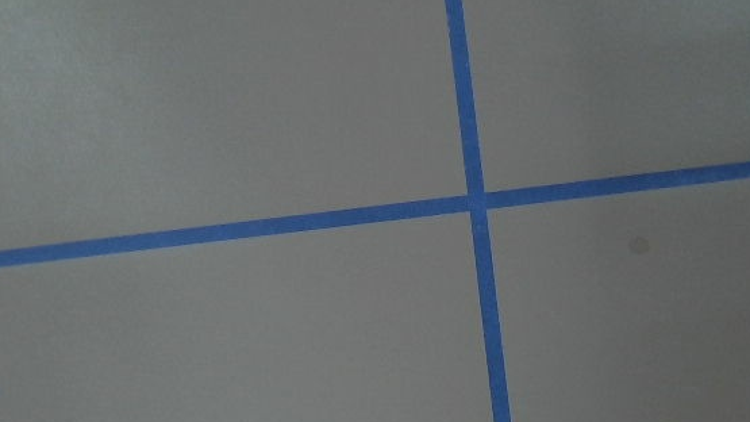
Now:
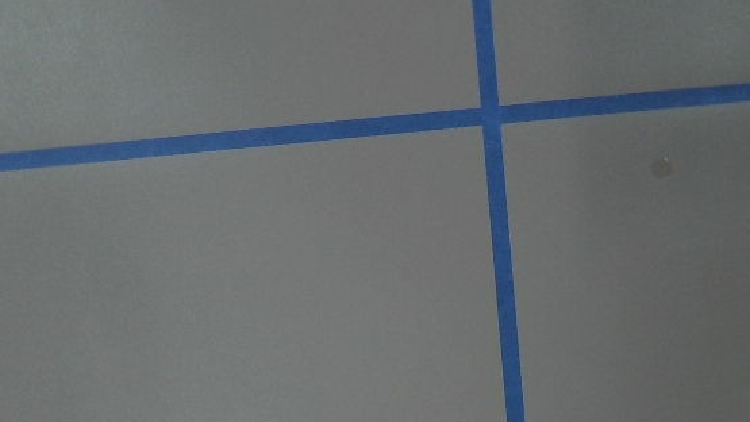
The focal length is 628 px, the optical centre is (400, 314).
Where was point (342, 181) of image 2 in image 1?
[340, 266]
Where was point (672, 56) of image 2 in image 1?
[644, 142]
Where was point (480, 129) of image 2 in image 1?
[467, 214]
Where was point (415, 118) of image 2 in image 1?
[407, 206]
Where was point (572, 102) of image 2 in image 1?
[552, 187]
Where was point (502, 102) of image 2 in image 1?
[487, 189]
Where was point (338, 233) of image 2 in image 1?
[337, 314]
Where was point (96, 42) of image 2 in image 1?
[112, 144]
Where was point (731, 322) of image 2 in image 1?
[712, 389]
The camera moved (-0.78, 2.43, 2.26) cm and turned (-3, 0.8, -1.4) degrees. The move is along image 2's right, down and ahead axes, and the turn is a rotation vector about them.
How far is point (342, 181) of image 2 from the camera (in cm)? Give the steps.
In image 1: (340, 266)
Lens distortion: small
Corrected for the turn = (340, 266) rotated by (3, -0.8, 1.4) degrees = (332, 231)
Parallax in y = 231 - 181 = 50 px
Pixels from centre = 231 - 314 = -83 px
Depth = (focal length * move down - pixels from centre * move ahead) / parallax = (628 * 2.43 - (-83) * 2.26) / 50 = (1526.04 - (-187.58)) / 50 = 1713.62 / 50 = 34.3 cm
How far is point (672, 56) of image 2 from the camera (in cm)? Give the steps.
In image 1: (644, 142)
Lens distortion: small
Corrected for the turn = (644, 142) rotated by (3, -0.8, 1.4) degrees = (642, 113)
Parallax in y = 113 - 56 = 57 px
Pixels from centre = 113 - 314 = -201 px
Depth = (focal length * move down - pixels from centre * move ahead) / parallax = (628 * 2.43 - (-201) * 2.26) / 57 = (1526.04 - (-454.26)) / 57 = 1980.3 / 57 = 34.7 cm
